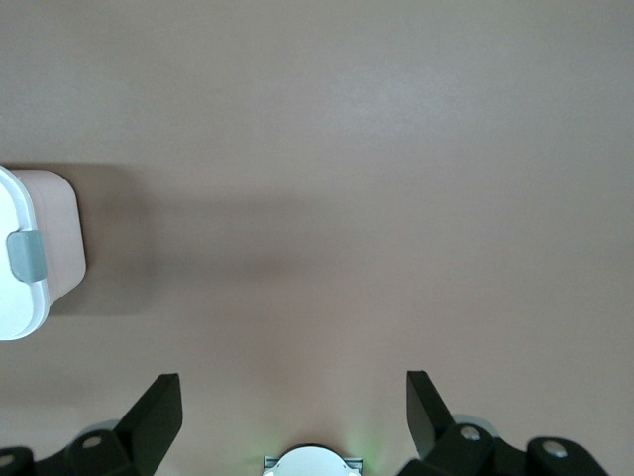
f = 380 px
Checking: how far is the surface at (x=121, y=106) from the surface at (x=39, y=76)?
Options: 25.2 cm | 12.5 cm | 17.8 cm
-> 12.5 cm
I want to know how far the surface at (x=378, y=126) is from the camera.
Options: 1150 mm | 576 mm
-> 576 mm
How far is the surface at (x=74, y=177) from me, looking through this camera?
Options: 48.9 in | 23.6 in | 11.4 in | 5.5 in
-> 23.6 in
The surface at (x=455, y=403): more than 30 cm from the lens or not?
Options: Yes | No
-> Yes
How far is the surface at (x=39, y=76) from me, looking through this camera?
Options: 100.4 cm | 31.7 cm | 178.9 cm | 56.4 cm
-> 56.4 cm
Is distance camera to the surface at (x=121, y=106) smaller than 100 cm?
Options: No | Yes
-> Yes
